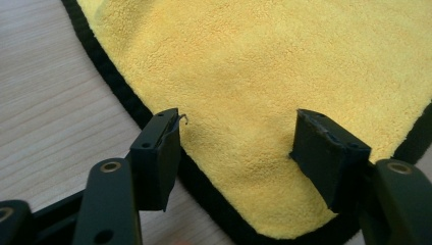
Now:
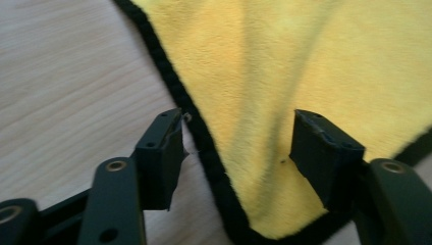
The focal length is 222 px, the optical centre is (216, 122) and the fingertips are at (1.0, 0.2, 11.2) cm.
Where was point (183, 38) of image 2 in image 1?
[132, 46]
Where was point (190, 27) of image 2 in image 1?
[138, 33]
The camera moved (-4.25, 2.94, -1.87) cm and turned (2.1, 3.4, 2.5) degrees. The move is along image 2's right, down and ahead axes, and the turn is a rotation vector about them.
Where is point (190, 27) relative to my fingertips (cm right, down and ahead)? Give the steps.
Match in image 1: (138, 33)
Lens distortion: small
With the camera's turn undone = (138, 33) rotated by (-2.1, -3.4, -2.5) degrees = (120, 44)
Parallax in x = 120 - 190 = -70 px
Pixels from centre = 120 - 216 = -96 px
Depth = (focal length * move right - pixels from centre * move ahead) / parallax = (222 * (-4.25) - (-96) * (-1.87)) / (-70) = (-943.5 - 179.52) / (-70) = -1123.02 / (-70) = 16.0 cm
Right of the camera = (x - centre x) * depth / focal length = (190 - 216) * 16.0 / 222 = -1.9 cm
Down from the camera = (y - centre y) * depth / focal length = (27 - 122) * 16.0 / 222 = -6.8 cm
Offset = (right, down, depth) - fingertips = (-1.9, -6.8, 16.0) - (1.0, 0.2, 11.2) = (-2.9, -7.0, 4.8) cm
Would the fingertips close on that exact spot? no
